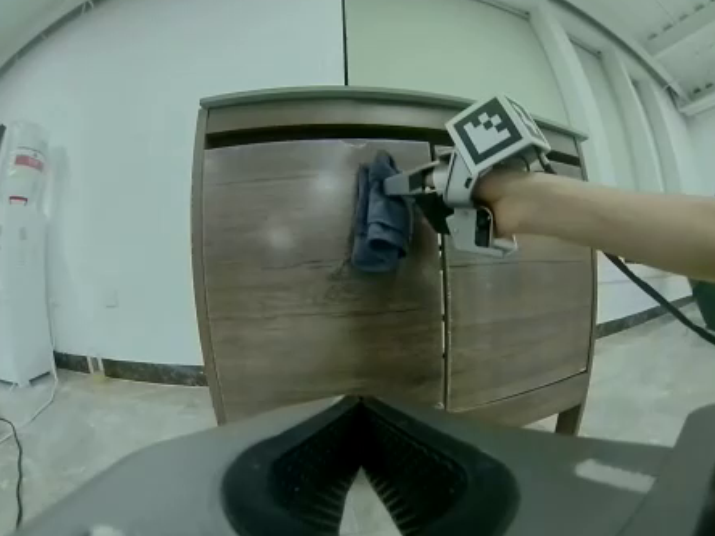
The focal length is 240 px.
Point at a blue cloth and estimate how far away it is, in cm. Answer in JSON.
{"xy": [380, 218], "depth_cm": 30.7}
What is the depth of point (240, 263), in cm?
33.0
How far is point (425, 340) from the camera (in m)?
0.36
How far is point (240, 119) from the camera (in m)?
0.32
